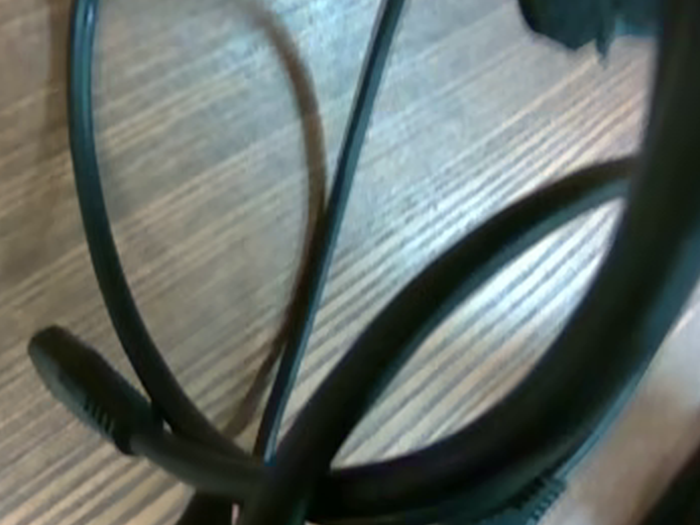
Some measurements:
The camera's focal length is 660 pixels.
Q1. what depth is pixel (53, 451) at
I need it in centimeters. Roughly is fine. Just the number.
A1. 15

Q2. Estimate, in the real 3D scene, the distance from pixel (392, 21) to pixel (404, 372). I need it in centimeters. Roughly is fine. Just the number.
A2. 11

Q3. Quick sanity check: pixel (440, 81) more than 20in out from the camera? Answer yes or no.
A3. no

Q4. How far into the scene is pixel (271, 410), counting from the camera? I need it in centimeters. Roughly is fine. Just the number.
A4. 18

